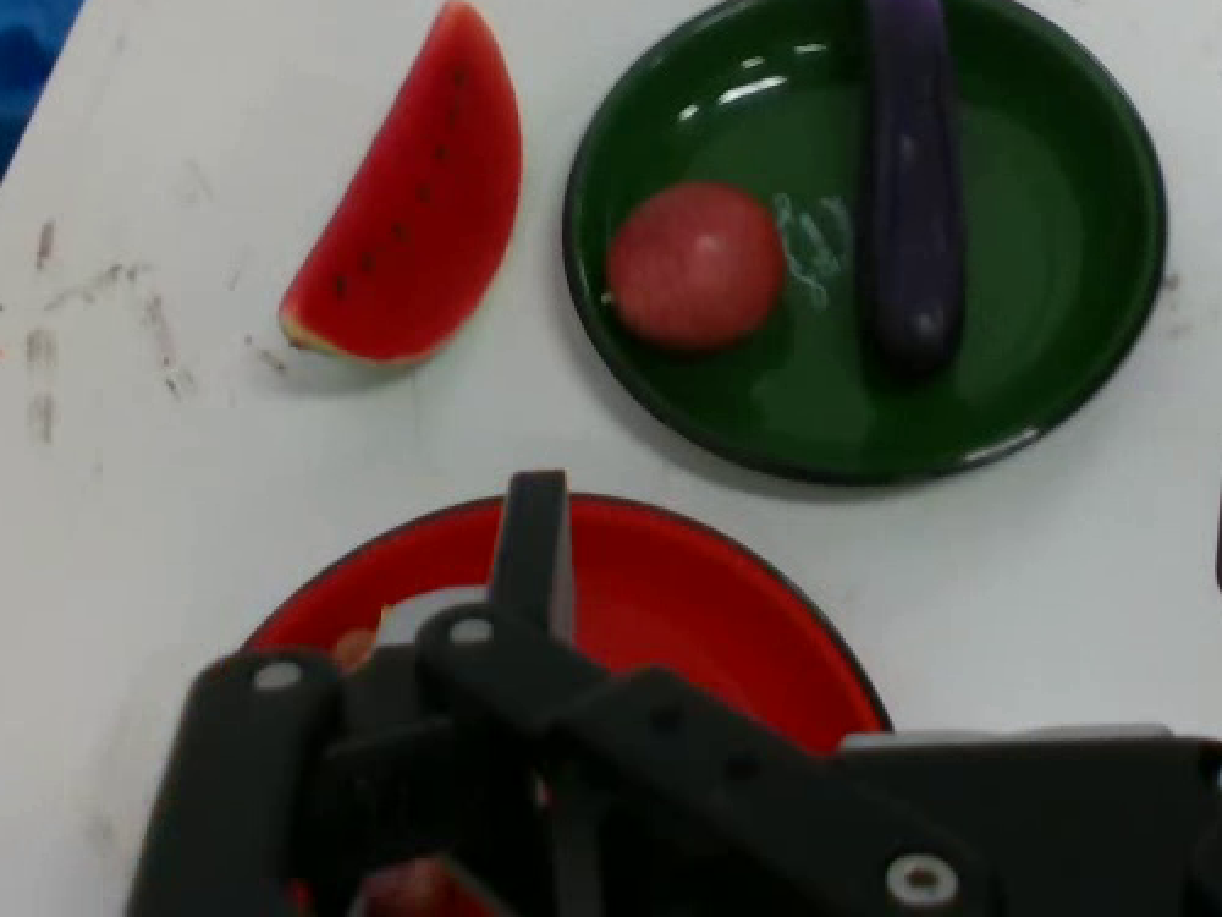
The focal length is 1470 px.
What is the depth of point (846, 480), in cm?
51.2
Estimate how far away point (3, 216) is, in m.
0.633
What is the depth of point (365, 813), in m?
0.124
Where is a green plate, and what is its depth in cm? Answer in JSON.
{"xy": [1066, 270], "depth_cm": 55.1}
